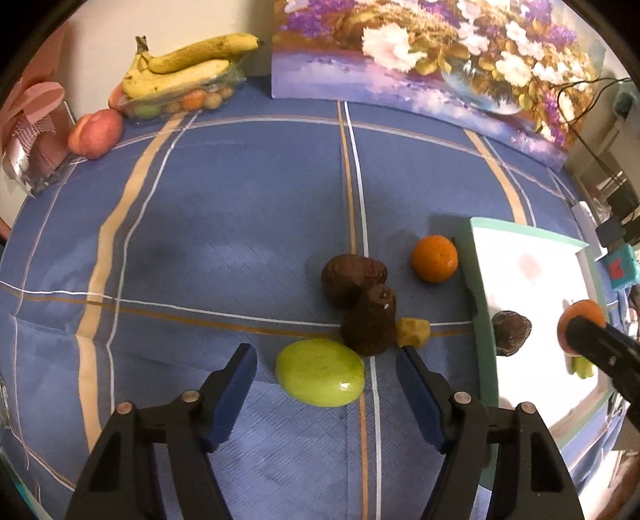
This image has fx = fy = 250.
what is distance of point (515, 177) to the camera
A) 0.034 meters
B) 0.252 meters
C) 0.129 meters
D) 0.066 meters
B

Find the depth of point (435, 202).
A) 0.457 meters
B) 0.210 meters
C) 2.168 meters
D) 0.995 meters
B

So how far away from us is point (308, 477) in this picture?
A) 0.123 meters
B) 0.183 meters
A

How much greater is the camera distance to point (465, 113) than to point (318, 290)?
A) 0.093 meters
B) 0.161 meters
A

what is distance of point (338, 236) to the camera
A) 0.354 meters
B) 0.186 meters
B

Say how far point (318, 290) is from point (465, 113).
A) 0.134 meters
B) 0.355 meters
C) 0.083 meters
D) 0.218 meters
B

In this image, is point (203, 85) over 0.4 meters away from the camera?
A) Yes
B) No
B

